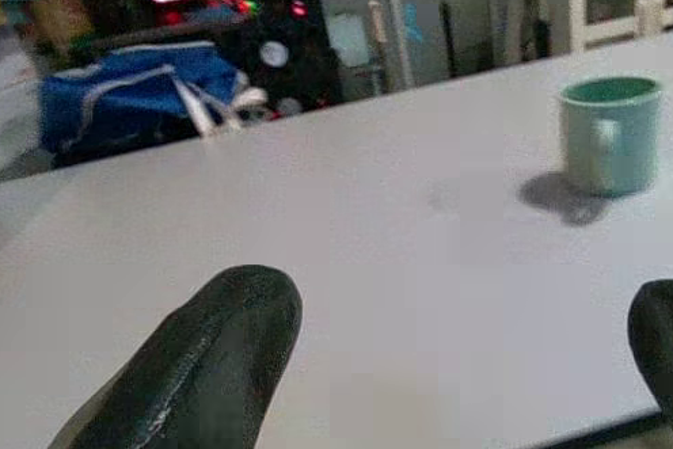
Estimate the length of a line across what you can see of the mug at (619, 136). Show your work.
True size ≈ 6.7 cm
Opposite edges: (566, 136), (656, 136)
Apparent size = 656 - 566 = 90 px
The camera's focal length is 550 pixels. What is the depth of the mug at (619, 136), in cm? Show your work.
Depth = focal length × true size / apparent size = 550 × 6.7 / 90 = 40.9 cm
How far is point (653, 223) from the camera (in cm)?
38.8
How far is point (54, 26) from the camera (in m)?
1.01
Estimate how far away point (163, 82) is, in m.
0.82
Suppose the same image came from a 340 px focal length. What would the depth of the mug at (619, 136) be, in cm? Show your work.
Depth = focal length × true size / apparent size = 340 × 6.7 / 90 = 25.3 cm
